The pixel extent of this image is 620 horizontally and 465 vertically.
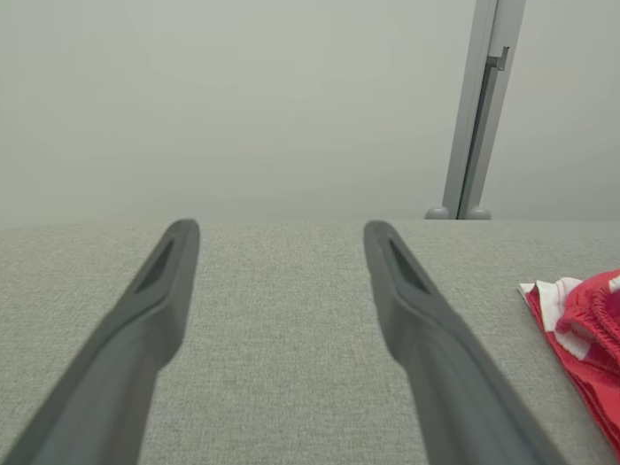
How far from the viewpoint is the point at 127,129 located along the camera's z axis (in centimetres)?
68.6

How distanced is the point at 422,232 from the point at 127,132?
0.512m

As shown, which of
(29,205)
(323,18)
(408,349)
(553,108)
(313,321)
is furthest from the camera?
(29,205)

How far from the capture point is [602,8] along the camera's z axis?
598 mm

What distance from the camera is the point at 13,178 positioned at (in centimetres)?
72.8

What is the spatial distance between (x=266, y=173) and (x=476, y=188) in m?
0.357

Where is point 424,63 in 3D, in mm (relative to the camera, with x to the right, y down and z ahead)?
(171, -253, 636)

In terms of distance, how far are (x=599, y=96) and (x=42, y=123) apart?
887 mm

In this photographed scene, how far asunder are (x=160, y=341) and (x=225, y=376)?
193 millimetres

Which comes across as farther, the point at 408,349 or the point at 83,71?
the point at 83,71

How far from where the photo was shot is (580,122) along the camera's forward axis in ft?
2.245

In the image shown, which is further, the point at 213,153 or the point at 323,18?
the point at 213,153

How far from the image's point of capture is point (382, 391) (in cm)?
25.1

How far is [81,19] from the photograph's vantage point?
0.600 m

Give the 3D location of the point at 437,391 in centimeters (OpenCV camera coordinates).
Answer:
(2.0, 2.5, 7.0)

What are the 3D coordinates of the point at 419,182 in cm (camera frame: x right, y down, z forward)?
(18.4, -8.6, 73.4)

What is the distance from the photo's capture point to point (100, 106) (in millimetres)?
666

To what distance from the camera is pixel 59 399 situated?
6.1cm

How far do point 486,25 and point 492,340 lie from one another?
1.681ft

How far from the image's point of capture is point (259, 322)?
300mm

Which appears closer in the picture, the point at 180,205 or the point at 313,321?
the point at 313,321

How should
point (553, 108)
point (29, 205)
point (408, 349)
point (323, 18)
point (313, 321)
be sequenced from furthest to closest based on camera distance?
1. point (29, 205)
2. point (553, 108)
3. point (323, 18)
4. point (313, 321)
5. point (408, 349)

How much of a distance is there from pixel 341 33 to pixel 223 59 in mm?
179
